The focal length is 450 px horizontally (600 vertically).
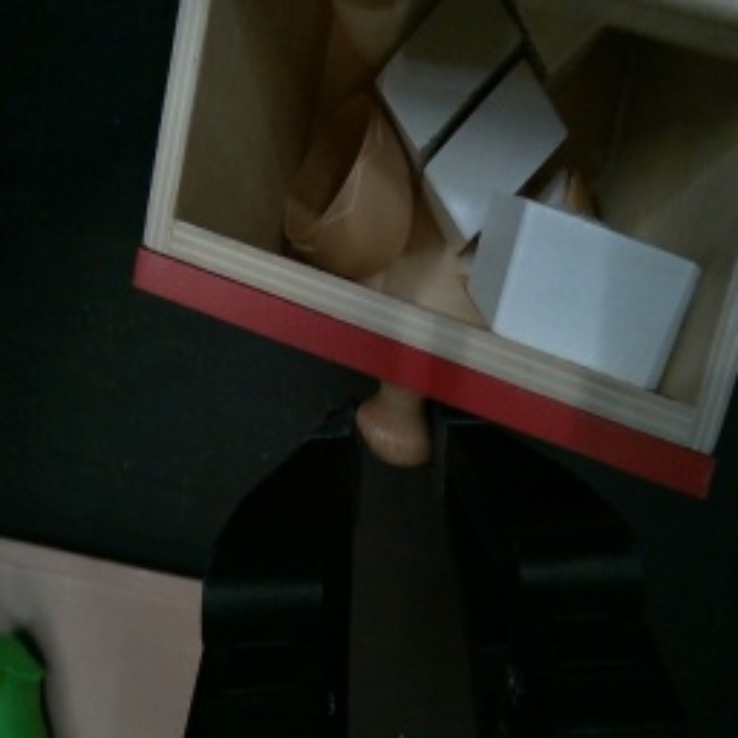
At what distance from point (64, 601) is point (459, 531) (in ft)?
0.502

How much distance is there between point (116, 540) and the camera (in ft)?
0.550

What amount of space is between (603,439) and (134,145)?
0.163 metres

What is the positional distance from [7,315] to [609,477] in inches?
8.73

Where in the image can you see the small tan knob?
(393,428)

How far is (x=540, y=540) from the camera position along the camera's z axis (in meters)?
0.073

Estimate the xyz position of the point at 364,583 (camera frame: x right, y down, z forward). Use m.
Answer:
(-0.002, 0.058, 0.160)

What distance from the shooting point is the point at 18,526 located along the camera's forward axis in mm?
172

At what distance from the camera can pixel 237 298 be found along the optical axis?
0.085m

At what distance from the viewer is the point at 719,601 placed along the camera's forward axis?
150mm

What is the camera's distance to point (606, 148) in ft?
0.432

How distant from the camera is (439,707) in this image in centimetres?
16.0

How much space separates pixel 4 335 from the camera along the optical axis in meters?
0.168

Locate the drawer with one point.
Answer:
[292,304]

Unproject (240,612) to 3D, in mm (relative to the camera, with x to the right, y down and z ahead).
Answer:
(-20, 29, 70)

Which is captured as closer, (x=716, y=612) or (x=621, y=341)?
(x=621, y=341)

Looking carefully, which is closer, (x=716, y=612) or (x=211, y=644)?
(x=211, y=644)

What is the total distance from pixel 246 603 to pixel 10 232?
0.162m

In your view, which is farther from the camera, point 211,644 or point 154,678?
point 154,678
